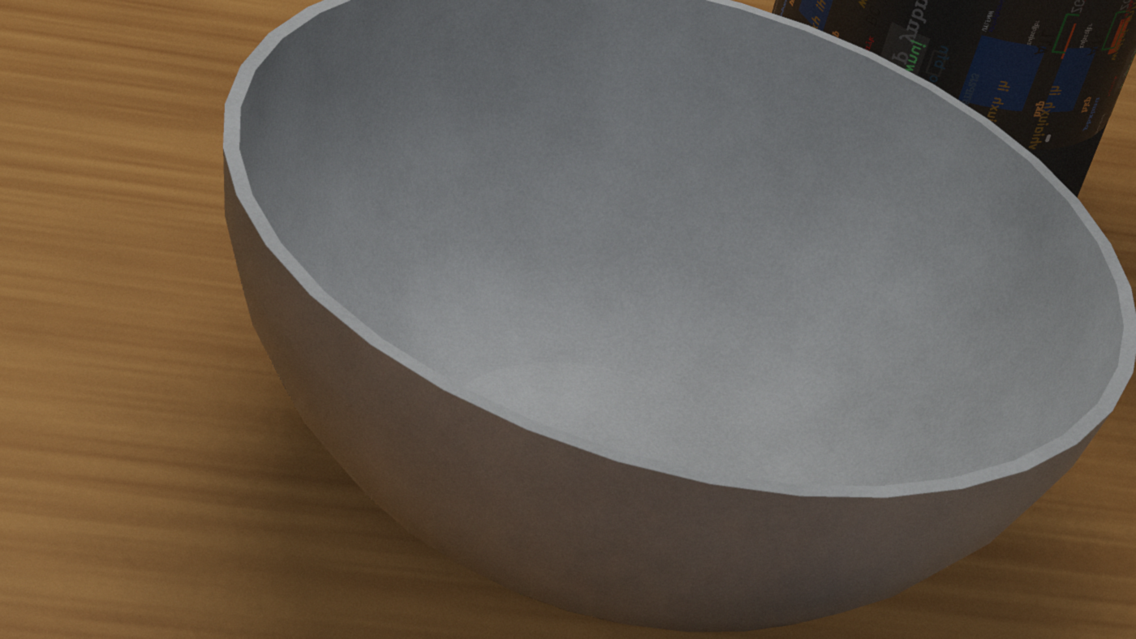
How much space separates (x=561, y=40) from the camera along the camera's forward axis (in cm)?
58.0

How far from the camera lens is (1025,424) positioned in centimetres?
52.7

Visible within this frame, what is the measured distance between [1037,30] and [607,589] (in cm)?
21.0

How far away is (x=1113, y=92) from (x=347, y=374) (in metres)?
0.259

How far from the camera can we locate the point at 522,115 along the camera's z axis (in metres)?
0.582

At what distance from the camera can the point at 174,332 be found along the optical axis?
0.554m

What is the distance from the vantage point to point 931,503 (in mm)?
448

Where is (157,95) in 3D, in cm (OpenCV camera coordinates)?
(-9.9, -5.4, 63.2)

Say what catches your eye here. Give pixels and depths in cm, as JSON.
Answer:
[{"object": "bowl", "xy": [664, 299], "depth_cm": 58.6}]

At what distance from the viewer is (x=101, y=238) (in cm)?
57.7

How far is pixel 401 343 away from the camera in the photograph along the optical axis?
0.555m

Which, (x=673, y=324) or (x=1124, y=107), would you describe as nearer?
(x=673, y=324)

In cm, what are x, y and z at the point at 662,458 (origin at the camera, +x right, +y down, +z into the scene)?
(2.0, 2.9, 55.1)

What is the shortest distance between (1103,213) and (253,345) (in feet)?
0.826

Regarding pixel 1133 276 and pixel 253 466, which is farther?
pixel 1133 276

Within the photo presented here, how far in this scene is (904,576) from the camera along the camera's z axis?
0.469 metres

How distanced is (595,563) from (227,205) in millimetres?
98

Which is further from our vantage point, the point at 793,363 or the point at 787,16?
the point at 787,16
